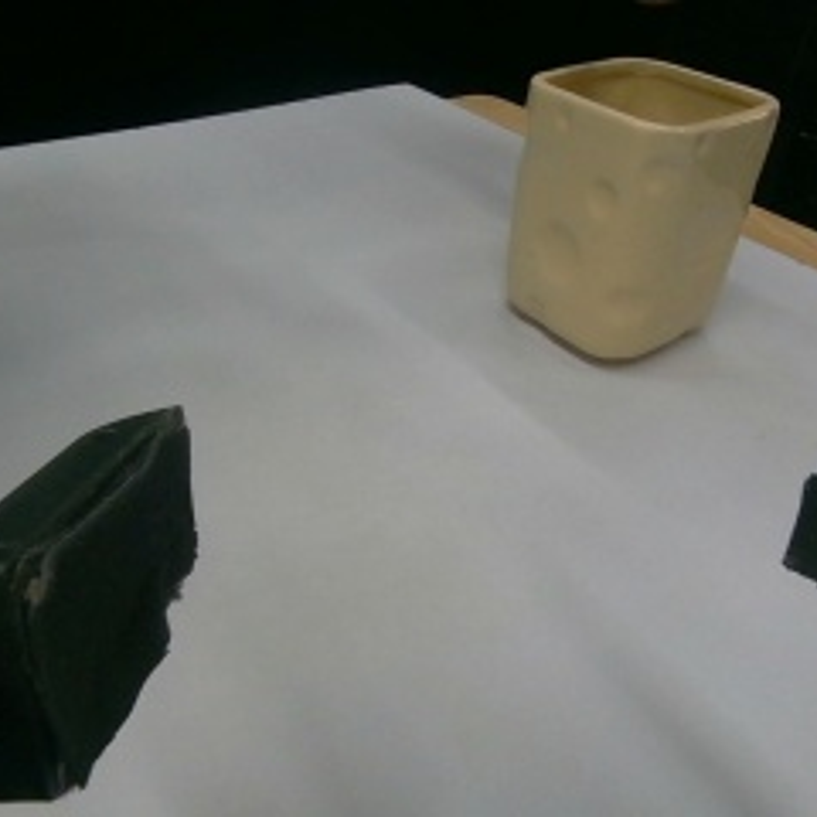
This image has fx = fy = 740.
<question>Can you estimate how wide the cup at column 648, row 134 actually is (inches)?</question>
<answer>3.9 inches.</answer>
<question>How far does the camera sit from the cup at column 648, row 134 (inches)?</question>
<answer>10.6 inches.</answer>
